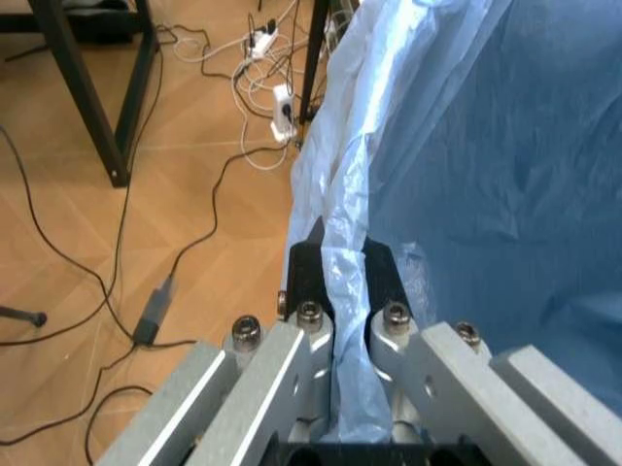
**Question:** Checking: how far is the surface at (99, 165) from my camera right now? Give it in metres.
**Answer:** Roughly 1.22 m.

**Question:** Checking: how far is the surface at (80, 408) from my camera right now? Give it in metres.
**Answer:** Roughly 0.83 m.

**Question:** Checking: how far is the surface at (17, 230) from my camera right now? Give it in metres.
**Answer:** Roughly 1.06 m.

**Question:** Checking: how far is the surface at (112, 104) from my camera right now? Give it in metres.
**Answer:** Roughly 1.39 m.

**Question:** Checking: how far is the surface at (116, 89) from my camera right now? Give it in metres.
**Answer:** Roughly 1.44 m.

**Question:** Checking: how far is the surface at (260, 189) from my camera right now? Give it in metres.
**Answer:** Roughly 1.22 m.

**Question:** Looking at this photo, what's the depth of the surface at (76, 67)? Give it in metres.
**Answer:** Roughly 0.89 m.

